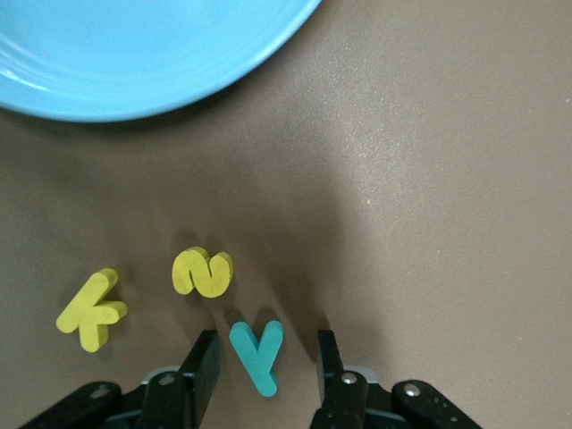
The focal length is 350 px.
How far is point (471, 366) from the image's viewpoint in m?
0.16

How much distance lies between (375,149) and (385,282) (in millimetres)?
58

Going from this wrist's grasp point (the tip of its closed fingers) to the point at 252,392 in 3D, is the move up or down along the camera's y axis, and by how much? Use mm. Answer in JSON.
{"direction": "down", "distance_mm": 20}

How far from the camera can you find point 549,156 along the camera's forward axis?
14.3cm

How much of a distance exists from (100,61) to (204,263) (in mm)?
90

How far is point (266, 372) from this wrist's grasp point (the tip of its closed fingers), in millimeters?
13

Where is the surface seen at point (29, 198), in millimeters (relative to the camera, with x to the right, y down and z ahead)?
(-114, -9, 151)

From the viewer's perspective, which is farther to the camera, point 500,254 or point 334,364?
point 500,254

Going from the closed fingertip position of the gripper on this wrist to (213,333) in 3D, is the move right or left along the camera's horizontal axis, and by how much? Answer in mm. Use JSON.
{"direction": "left", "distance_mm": 24}

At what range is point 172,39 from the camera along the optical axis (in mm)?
133

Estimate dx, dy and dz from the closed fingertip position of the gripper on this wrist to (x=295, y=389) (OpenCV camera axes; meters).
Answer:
(0.013, 0.018, -0.003)

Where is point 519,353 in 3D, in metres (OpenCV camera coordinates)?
(0.105, 0.061, 0.156)

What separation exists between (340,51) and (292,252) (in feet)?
0.28

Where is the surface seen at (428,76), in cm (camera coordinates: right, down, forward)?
(5.7, -5.8, 14.0)

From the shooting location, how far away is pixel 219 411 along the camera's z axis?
0.538 feet

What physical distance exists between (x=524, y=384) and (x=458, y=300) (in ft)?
0.17

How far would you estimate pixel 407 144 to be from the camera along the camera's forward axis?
0.14 m

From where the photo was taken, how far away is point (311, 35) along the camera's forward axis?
0.14 meters

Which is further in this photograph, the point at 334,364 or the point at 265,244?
the point at 265,244

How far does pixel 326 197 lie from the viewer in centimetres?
14.8

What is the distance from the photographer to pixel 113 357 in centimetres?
16.1

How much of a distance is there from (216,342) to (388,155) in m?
0.11

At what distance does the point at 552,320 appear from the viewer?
0.15 metres

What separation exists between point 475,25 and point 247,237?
0.13 meters

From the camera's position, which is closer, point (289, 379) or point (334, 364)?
point (334, 364)
